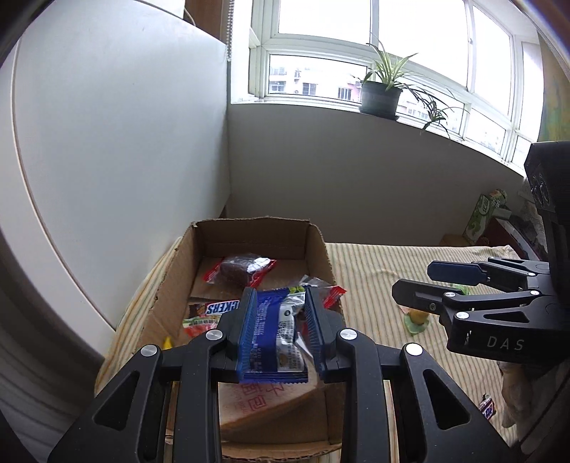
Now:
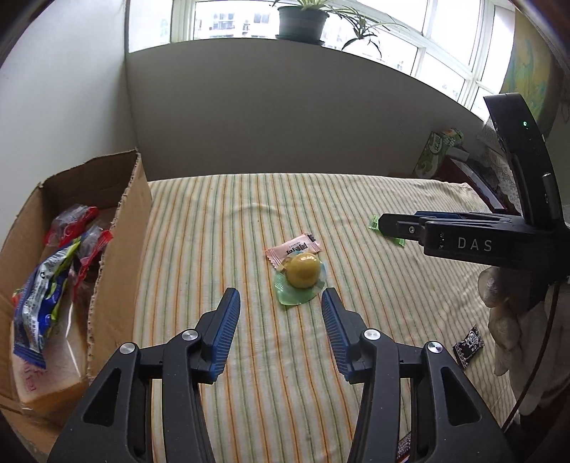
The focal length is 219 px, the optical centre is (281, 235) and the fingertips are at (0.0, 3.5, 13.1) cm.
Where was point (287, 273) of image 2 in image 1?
[411, 315]
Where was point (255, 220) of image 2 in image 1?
[386, 281]
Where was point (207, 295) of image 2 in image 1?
[370, 333]
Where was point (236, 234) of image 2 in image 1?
[377, 291]
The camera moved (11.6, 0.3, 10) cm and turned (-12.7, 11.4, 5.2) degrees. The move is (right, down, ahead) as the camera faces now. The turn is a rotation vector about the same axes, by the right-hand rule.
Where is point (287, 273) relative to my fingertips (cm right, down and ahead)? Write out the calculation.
Match in image 1: (411, 315)
Lens distortion: too large to triangulate
Estimated depth: about 16.6 cm
Right of the camera = (x - centre x) * depth / focal length = (287 - 281) * 16.6 / 219 = 0.5 cm
Down from the camera = (y - centre y) * depth / focal length = (273 - 235) * 16.6 / 219 = 2.9 cm
From the fingertips = (right, down, depth) - fingertips = (0.5, 2.9, 16.6) - (0.0, 3.5, 13.1) = (0.5, -0.6, 3.5) cm
Would closing now pinch that exact spot? no
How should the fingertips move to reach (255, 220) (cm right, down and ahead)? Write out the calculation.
Match in image 1: (386, 281)
Lens distortion: too large to triangulate
Estimated depth: about 20.8 cm
Right of the camera = (x - centre x) * depth / focal length = (255 - 281) * 20.8 / 219 = -2.5 cm
Down from the camera = (y - centre y) * depth / focal length = (220 - 235) * 20.8 / 219 = -1.4 cm
From the fingertips = (right, down, depth) - fingertips = (-2.5, -1.4, 20.8) - (0.0, 3.5, 13.1) = (-2.5, -4.9, 7.7) cm
Would closing now pinch that exact spot? no
